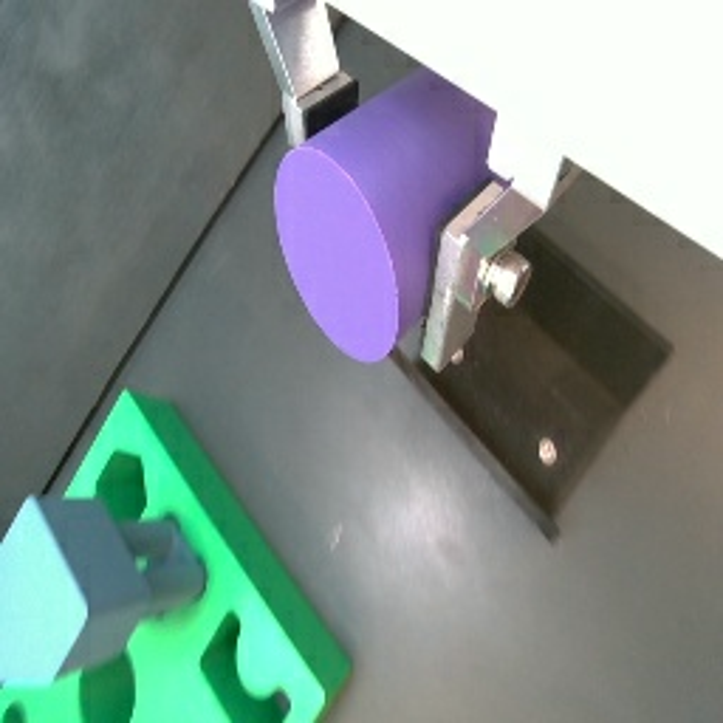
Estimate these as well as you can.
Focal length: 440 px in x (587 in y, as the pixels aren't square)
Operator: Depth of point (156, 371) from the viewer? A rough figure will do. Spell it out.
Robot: Four hundred two millimetres.
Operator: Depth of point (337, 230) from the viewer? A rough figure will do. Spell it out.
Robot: One hundred twenty-seven millimetres.
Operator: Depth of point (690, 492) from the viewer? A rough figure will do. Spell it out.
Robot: Two hundred fifty-eight millimetres.
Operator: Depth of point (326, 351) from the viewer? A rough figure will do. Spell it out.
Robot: Three hundred fifty millimetres.
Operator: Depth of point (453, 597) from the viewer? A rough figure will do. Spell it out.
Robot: Two hundred ninety-two millimetres.
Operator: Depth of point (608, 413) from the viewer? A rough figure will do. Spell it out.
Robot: Two hundred seventy-two millimetres.
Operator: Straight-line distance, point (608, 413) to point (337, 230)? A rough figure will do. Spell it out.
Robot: Two hundred twenty-five millimetres.
